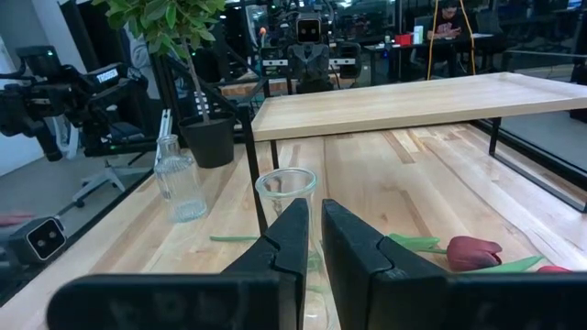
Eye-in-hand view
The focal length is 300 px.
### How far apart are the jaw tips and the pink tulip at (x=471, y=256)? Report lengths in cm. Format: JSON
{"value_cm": 24.7}

